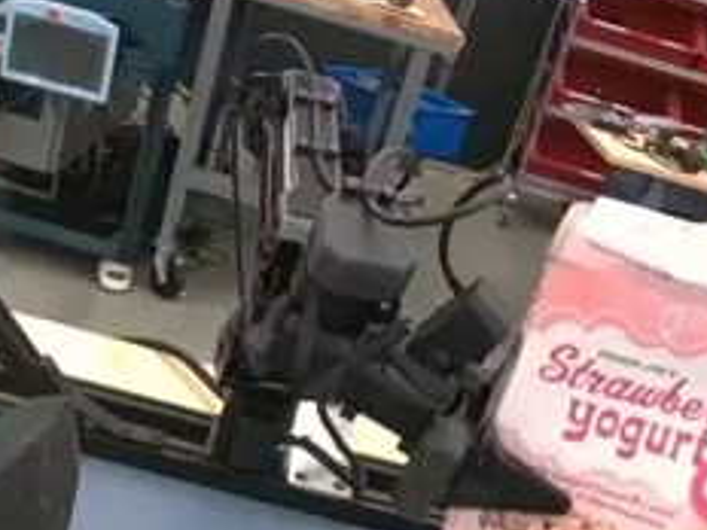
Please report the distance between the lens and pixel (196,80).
2.79 metres
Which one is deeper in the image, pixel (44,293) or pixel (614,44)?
pixel (614,44)
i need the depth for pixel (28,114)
2.74 metres
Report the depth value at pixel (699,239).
0.56 metres
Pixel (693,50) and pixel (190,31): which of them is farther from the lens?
pixel (693,50)
